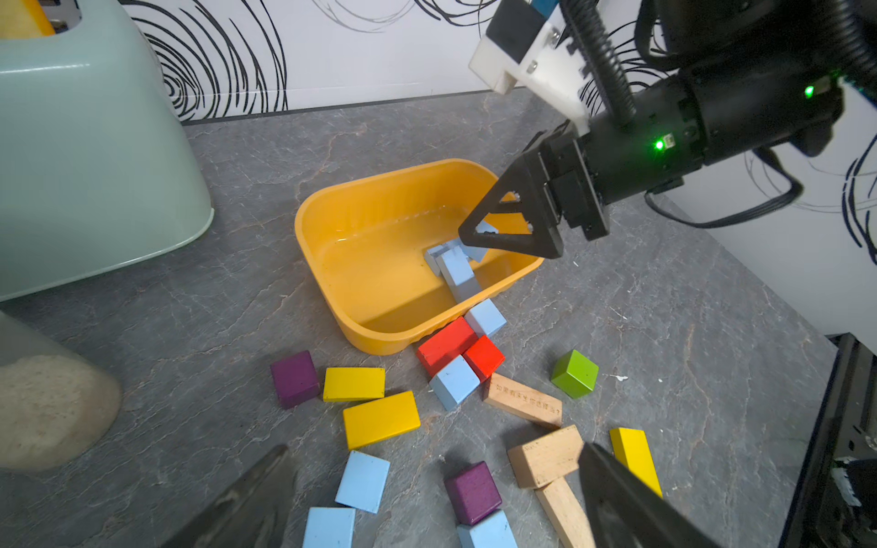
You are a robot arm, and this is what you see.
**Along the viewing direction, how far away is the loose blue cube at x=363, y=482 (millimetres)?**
213 millimetres

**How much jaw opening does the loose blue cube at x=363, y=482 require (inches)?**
1.2 inches

